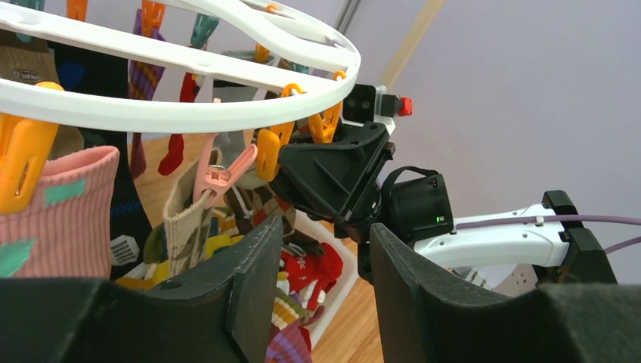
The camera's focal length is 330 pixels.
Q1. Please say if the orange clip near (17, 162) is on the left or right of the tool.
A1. Left.

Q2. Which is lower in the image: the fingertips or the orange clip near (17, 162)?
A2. The fingertips.

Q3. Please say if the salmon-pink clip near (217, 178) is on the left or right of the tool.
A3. Left.

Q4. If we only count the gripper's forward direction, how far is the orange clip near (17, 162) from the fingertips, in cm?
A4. Approximately 2.4 cm.

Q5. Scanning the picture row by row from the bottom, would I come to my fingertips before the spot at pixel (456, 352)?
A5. No.

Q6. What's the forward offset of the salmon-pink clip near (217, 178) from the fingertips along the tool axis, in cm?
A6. Approximately 5.4 cm.

